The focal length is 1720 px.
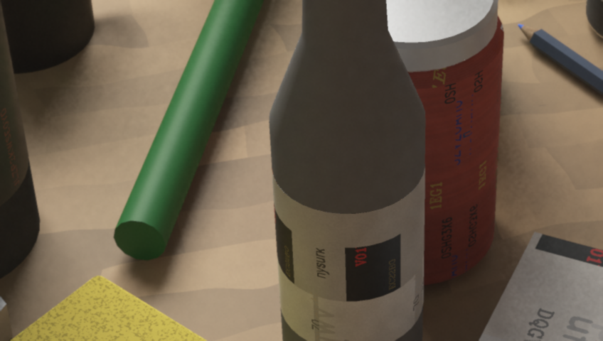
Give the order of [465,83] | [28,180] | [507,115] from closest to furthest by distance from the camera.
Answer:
[465,83], [28,180], [507,115]

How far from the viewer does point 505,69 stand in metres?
0.91

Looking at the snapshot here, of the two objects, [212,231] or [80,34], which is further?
[80,34]

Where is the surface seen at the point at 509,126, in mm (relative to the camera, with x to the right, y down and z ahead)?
(105, -22, 869)

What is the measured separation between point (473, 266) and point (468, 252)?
0.01m

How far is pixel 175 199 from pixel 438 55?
170mm

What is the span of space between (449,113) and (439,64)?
0.03m

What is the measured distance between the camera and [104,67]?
3.017 feet

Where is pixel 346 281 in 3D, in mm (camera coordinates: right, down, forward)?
(18, 44, 675)

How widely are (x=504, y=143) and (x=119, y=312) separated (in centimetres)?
23.6

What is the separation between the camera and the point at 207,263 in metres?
0.80

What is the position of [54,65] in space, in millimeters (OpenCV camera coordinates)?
(-132, -56, 921)

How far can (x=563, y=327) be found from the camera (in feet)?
2.35

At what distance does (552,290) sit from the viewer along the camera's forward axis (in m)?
0.73

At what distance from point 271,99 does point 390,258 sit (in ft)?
0.78

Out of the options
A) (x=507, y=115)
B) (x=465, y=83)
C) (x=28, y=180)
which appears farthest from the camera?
(x=507, y=115)

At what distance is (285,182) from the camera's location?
2.157ft

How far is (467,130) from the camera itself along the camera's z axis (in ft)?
2.38

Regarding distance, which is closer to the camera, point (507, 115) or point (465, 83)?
point (465, 83)

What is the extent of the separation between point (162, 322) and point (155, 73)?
22.8 centimetres

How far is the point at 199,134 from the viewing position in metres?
0.84

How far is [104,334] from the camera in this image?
713 millimetres
